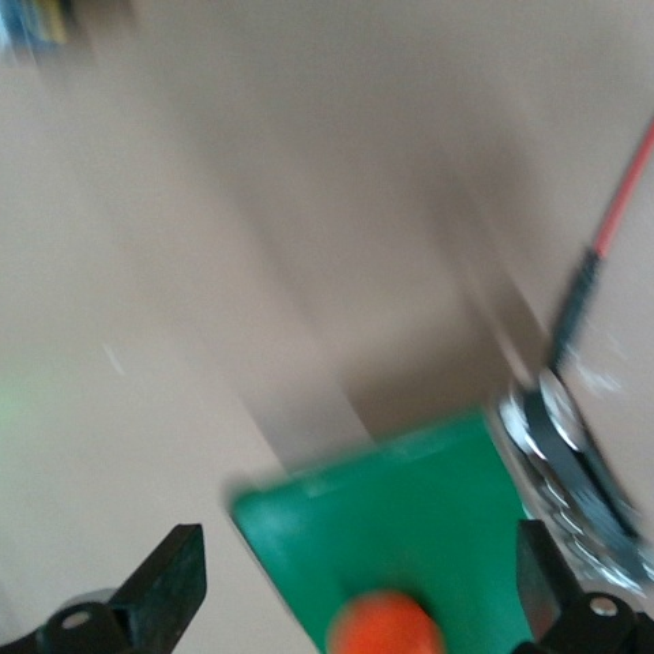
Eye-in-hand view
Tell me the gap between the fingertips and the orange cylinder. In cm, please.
About 10.8 centimeters straight-line.
